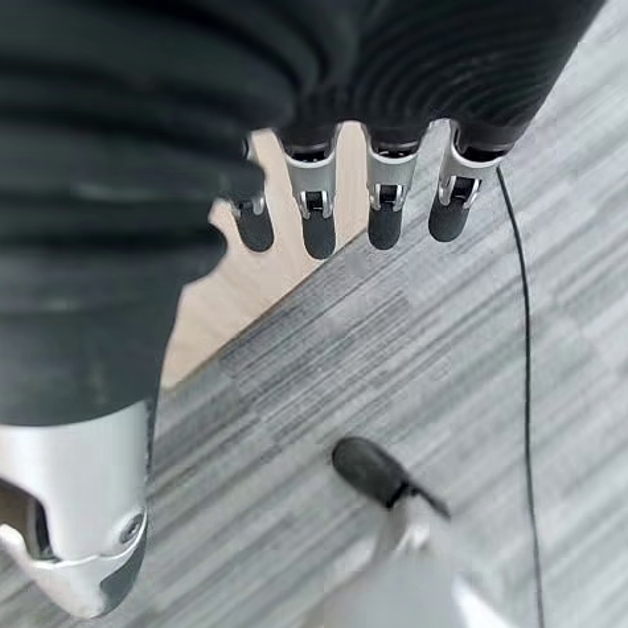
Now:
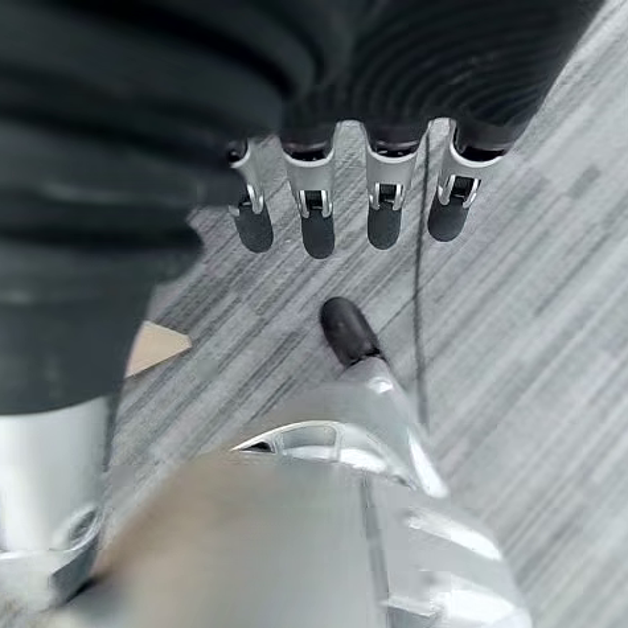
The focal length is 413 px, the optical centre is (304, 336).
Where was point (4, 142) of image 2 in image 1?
on the gripper
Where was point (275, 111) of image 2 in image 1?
on the gripper
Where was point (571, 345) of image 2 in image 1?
[597, 534]
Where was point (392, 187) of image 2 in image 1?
on the gripper
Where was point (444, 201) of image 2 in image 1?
on the gripper
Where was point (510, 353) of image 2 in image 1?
[532, 531]
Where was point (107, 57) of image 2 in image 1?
on the gripper
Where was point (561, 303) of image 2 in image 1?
[593, 486]
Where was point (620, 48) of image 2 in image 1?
out of view
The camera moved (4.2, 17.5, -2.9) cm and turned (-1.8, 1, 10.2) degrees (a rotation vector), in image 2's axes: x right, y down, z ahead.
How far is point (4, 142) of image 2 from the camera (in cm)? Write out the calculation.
Match in image 1: it moves with the camera, so can't triangulate
Depth ≈ 4.0 cm
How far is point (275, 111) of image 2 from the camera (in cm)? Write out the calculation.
Match in image 1: it moves with the camera, so can't triangulate
Depth ≈ 6.7 cm
